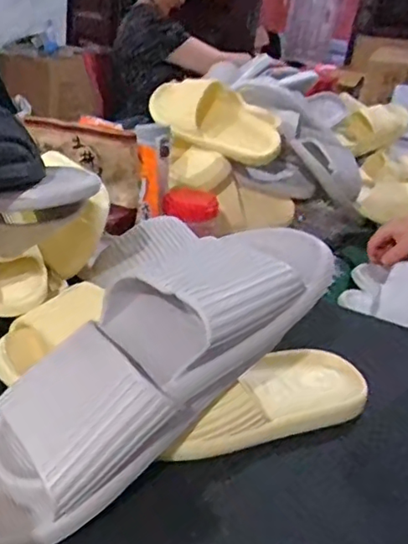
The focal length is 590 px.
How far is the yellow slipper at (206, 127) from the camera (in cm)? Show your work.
Edge pixels: (152, 94), (281, 144)
Physical size parallel to the image plane ≈ 24.8 cm
Apparent size = √((281 − 152)² + (144 − 94)²) = 138 px
Depth = focal length × physical size ÷ apparent size = 590 × 24.8 ÷ 138 = 106.0 cm
